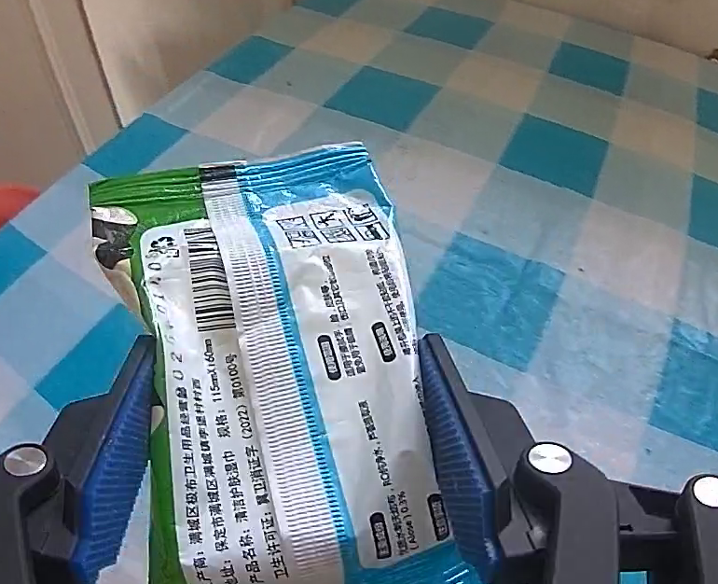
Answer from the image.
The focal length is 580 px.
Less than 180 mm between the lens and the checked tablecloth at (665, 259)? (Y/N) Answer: N.
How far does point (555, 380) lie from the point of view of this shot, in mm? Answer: Roughly 219 mm.
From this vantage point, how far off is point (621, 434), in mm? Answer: Roughly 202 mm.
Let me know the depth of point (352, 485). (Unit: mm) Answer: Roughly 104 mm.
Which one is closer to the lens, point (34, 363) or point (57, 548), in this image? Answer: Point (57, 548).
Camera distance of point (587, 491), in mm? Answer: Roughly 75 mm.
